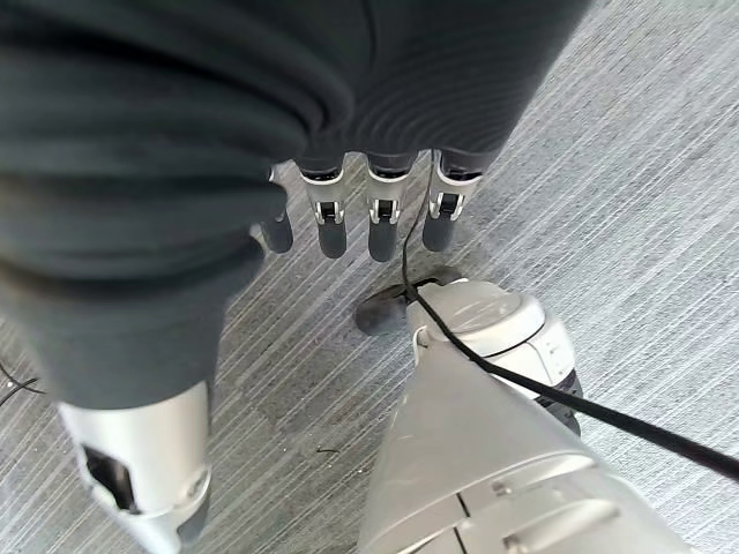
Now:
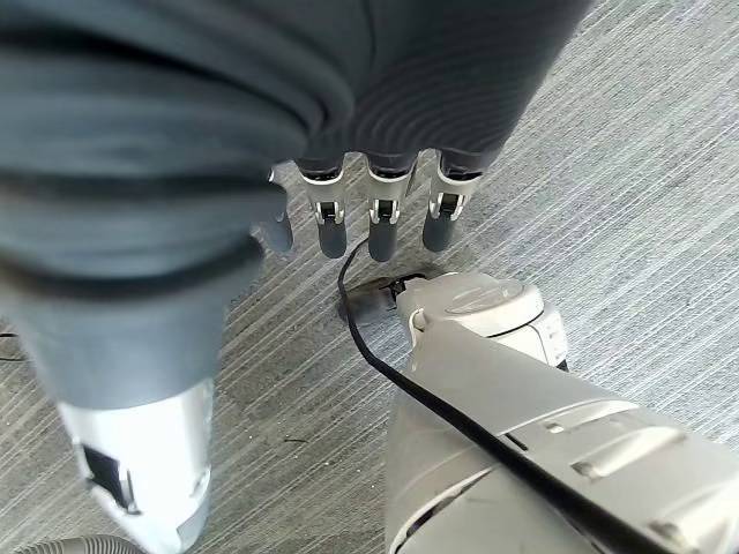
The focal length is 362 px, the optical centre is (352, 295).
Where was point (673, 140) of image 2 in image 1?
[691, 109]
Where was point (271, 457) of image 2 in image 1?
[306, 468]
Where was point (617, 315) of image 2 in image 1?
[647, 300]
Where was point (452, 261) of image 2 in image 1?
[465, 261]
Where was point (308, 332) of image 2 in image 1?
[329, 345]
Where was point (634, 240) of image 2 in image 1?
[659, 220]
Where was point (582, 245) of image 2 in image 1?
[602, 230]
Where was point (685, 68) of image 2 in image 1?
[696, 31]
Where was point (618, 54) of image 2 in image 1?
[621, 27]
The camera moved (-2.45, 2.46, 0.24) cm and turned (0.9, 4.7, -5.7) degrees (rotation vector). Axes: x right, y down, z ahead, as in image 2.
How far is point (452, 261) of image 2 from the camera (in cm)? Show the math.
Match in image 1: (465, 261)
Lens distortion: small
With the camera's turn undone = (465, 261) rotated by (-0.9, -4.7, 5.7) degrees = (436, 277)
Disparity in x = 436 - 452 = -16 px
Pixels from centre = 436 - 352 = 84 px
Depth = (focal length * move right - pixels from centre * move ahead) / disparity = (362 * (-2.45) - 84 * 0.24) / (-16) = (-886.9 - 20.16) / (-16) = -907.06 / (-16) = 56.7 cm
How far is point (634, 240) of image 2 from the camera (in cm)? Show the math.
Match in image 1: (659, 220)
Lens distortion: small
With the camera's turn undone = (659, 220) rotated by (-0.9, -4.7, 5.7) degrees = (616, 258)
Disparity in x = 616 - 634 = -18 px
Pixels from centre = 616 - 352 = 264 px
Depth = (focal length * move right - pixels from centre * move ahead) / disparity = (362 * (-2.45) - 264 * 0.24) / (-18) = (-886.9 - 63.36) / (-18) = -950.26 / (-18) = 52.8 cm
